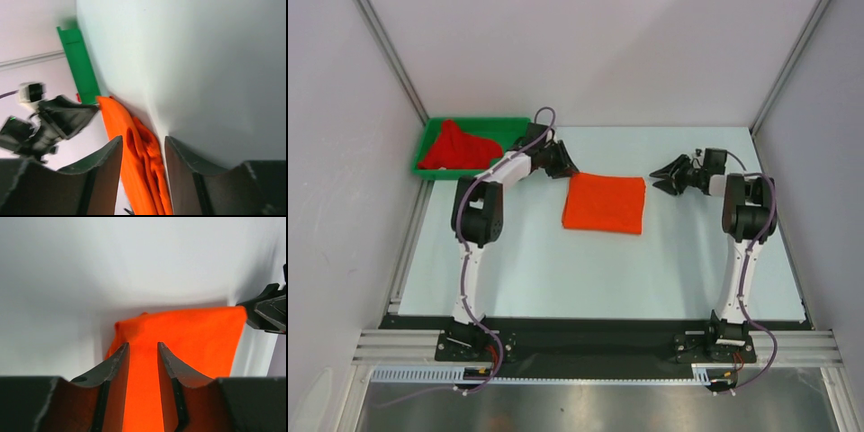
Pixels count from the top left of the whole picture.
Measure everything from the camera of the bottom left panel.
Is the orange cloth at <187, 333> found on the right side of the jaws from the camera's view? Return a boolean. true
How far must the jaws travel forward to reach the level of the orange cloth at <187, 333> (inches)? 1.9 inches
